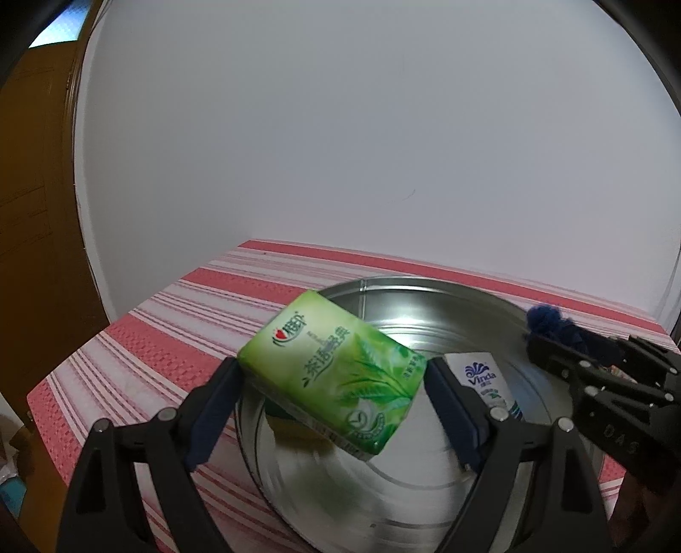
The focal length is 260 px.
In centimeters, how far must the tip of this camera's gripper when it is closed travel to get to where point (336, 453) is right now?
8.9

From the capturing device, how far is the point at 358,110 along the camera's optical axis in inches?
16.23

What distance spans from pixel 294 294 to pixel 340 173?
0.880 feet

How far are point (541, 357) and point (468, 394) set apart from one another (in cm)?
19.2

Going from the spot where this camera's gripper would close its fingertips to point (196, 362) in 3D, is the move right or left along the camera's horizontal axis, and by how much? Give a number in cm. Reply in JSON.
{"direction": "left", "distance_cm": 14.7}

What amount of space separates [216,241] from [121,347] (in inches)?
18.76

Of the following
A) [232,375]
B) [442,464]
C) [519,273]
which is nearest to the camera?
[232,375]

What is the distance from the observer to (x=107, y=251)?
989 mm

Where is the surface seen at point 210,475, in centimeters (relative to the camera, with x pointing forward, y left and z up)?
(14.5, 9.1, -13.6)

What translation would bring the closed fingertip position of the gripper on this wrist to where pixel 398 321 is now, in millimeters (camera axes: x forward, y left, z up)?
(133, -68, 5)

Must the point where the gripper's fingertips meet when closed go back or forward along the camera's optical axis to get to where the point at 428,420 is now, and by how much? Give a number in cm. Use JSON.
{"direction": "forward", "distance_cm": 5.9}

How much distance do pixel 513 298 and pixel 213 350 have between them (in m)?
0.46

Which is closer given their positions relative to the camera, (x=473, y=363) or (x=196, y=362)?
(x=473, y=363)

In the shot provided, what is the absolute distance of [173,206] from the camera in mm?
683

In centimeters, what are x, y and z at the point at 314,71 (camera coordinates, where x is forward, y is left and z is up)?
(39.1, 3.5, 44.2)

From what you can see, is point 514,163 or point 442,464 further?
point 514,163

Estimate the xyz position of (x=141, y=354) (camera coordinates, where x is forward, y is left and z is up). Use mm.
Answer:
(253, 231, -75)

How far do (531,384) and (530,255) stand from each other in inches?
14.14

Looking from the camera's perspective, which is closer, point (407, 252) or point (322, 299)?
point (322, 299)

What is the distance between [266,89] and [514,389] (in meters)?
0.67

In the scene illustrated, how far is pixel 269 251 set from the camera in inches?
21.71

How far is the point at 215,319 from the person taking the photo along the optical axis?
324 millimetres

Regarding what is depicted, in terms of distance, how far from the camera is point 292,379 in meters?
0.10

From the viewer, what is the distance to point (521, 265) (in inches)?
17.57

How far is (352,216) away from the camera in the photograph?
52.7cm

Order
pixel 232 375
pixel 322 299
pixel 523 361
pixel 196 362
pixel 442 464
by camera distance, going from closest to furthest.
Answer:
pixel 232 375 → pixel 322 299 → pixel 442 464 → pixel 523 361 → pixel 196 362

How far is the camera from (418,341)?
26.3 cm
